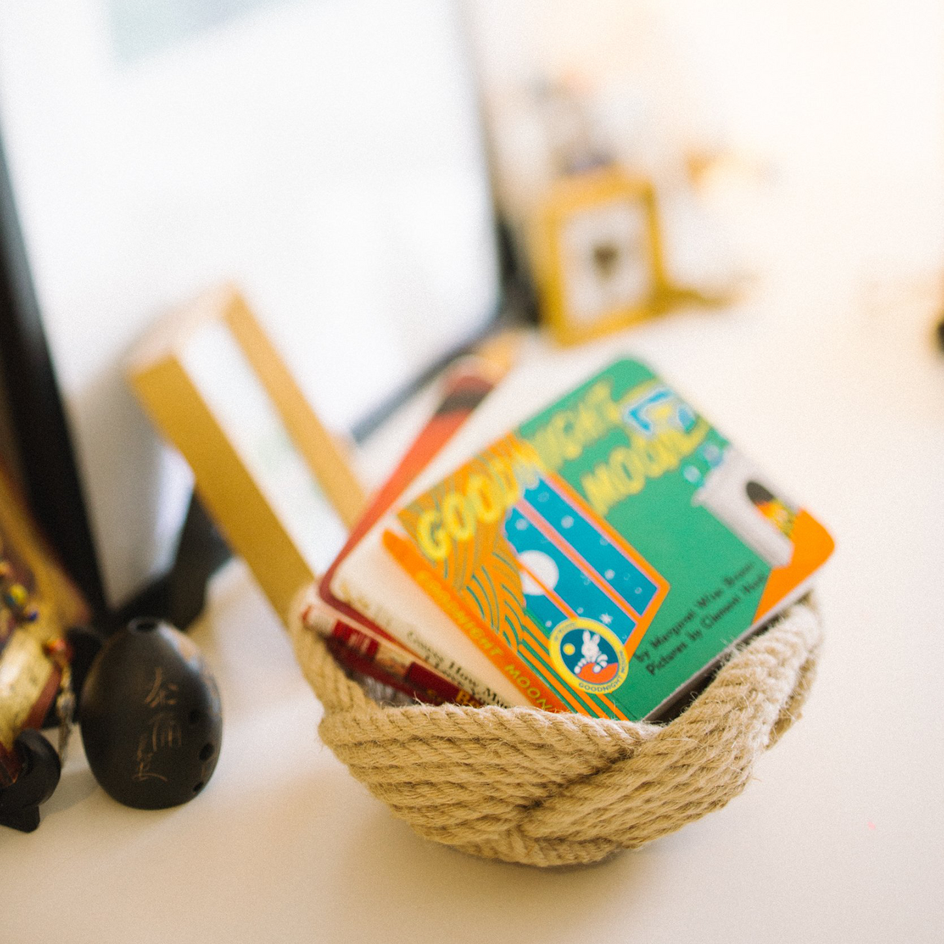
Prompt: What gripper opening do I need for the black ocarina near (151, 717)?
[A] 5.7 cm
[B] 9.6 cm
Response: A

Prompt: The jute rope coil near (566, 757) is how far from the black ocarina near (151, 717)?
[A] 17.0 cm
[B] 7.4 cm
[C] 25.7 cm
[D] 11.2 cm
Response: A

